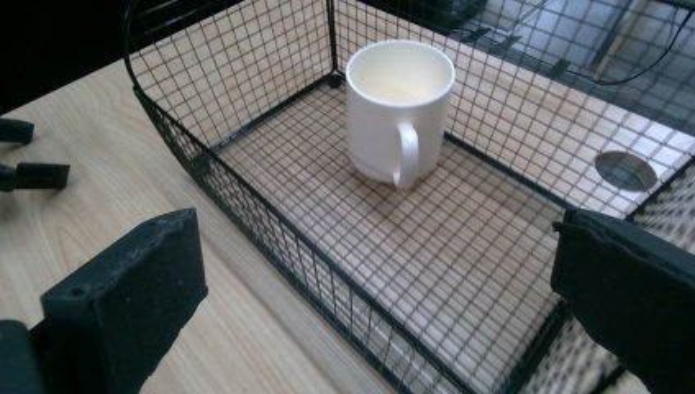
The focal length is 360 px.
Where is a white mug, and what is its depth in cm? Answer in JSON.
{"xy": [399, 71], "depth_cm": 30.5}
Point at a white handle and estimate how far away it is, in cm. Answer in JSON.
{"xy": [407, 174], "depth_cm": 25.2}
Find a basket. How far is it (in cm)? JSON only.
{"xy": [418, 266], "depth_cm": 27.2}
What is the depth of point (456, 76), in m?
0.414
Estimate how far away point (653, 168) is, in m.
0.315
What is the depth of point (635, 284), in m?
0.064
